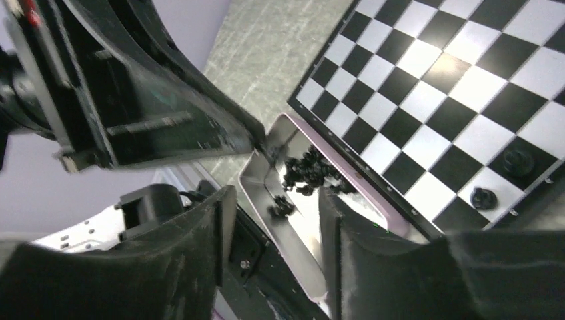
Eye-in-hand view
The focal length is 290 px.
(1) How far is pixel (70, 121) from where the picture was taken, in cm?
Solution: About 15.4 cm from the camera.
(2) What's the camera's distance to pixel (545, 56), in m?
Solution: I'd estimate 0.217 m.
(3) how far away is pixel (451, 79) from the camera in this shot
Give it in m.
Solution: The depth is 0.260 m.
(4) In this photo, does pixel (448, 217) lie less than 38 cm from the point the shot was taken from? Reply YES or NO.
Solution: YES
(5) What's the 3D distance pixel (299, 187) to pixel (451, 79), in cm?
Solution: It comes to 19.9 cm.
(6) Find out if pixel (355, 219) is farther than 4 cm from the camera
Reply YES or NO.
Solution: YES
